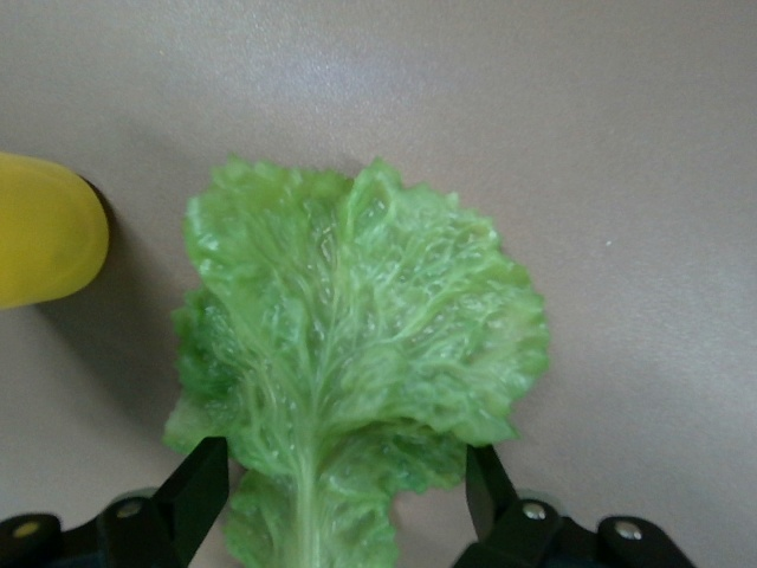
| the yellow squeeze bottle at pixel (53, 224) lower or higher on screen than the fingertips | higher |
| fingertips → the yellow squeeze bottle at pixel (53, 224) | 119 mm |
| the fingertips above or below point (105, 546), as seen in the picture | above |
